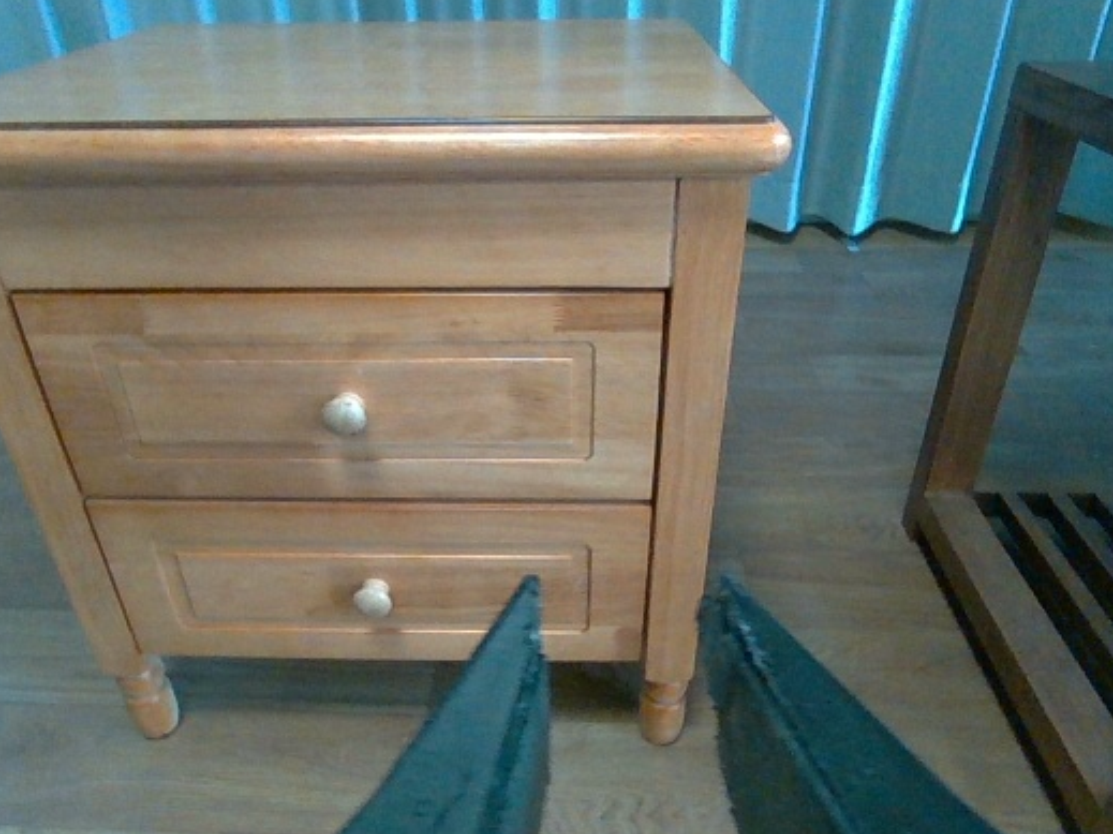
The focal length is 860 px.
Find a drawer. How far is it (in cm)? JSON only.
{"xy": [221, 577], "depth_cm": 58.5}
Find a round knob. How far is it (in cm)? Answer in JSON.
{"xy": [374, 603], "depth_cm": 57.2}
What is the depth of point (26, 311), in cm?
48.2
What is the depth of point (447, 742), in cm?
7.2
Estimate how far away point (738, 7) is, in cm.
138.5
